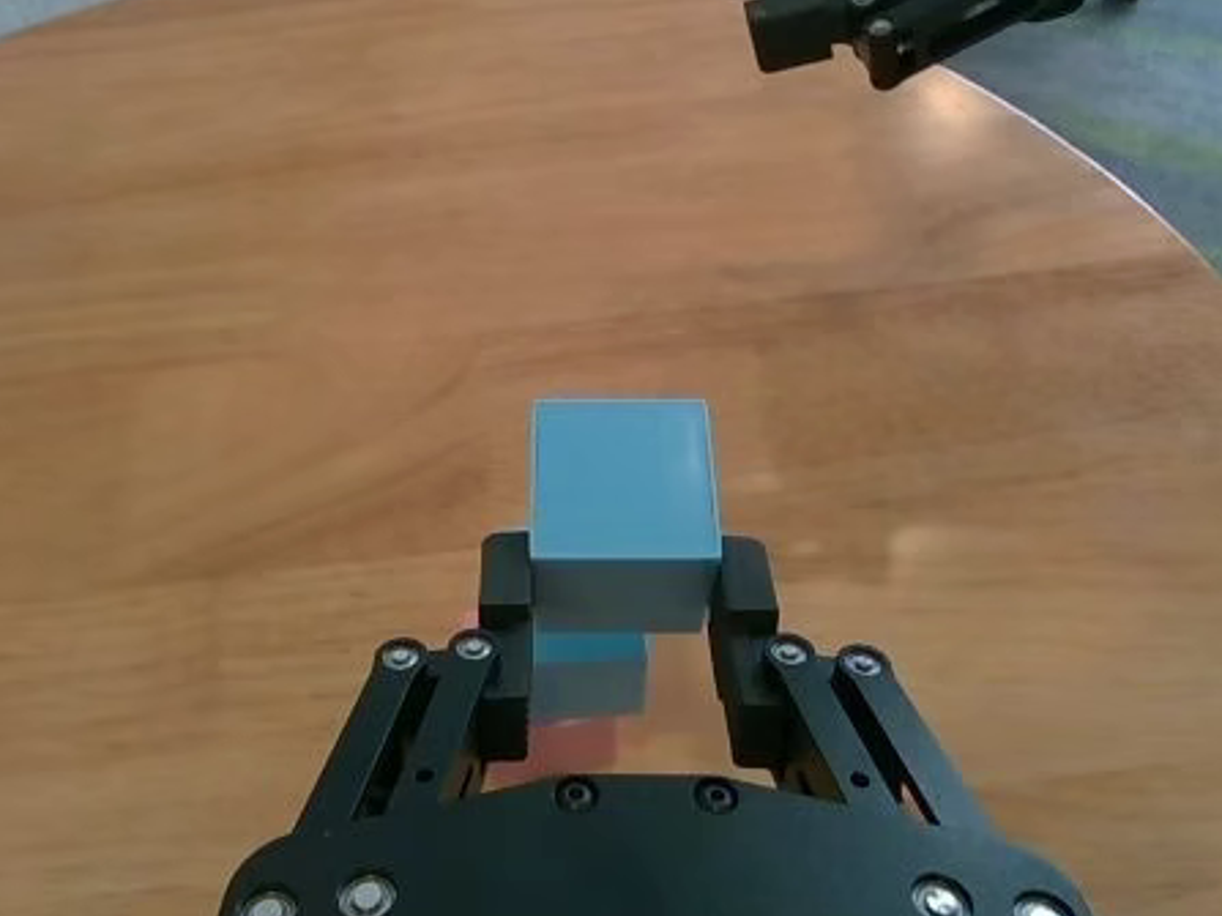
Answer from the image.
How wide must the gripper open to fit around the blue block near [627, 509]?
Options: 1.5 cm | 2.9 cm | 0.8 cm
2.9 cm
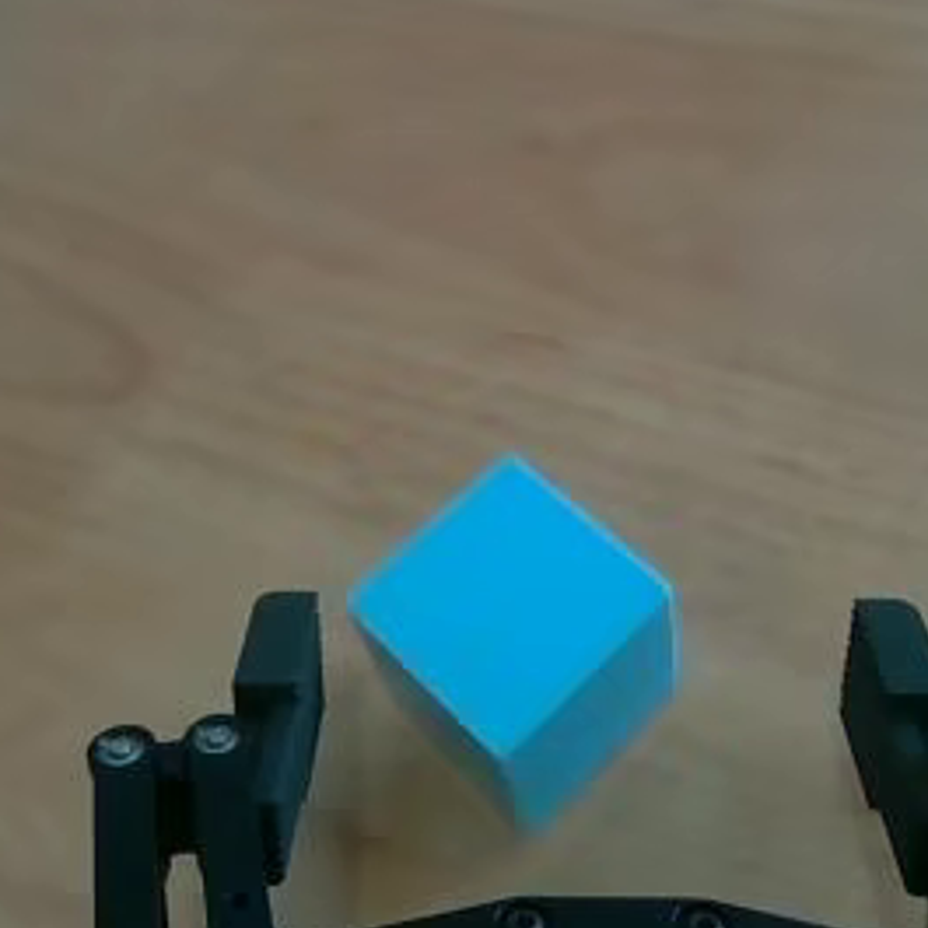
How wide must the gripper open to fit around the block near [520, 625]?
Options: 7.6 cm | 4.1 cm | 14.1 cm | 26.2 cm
4.1 cm
